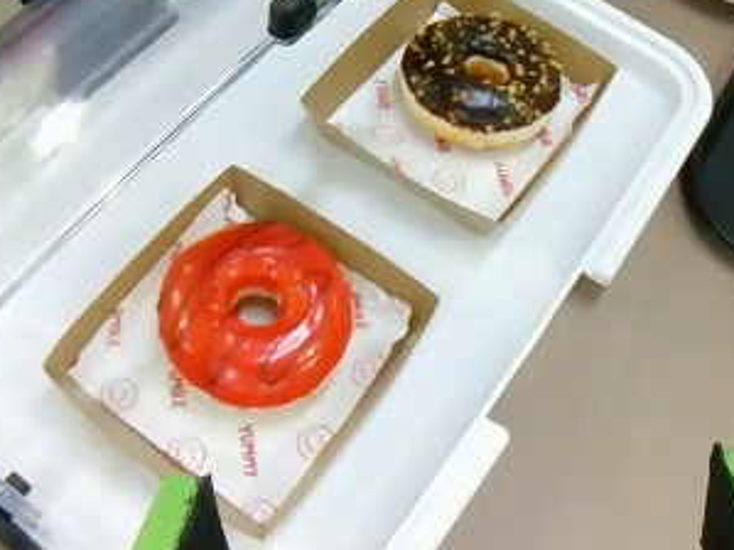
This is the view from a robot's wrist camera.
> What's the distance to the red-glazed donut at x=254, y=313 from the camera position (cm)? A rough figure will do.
In this image, the depth of the red-glazed donut at x=254, y=313 is roughly 43 centimeters.
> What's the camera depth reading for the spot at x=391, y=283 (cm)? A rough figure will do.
From where the picture was taken, the spot at x=391, y=283 is about 44 centimeters away.
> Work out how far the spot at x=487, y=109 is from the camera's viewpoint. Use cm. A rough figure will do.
The spot at x=487, y=109 sits 48 centimeters from the camera.
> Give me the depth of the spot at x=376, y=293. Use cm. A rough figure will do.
The depth at the spot at x=376, y=293 is 44 centimeters.
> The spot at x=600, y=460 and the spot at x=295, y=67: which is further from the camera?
As for the spot at x=600, y=460 and the spot at x=295, y=67, the farther away is the spot at x=295, y=67.
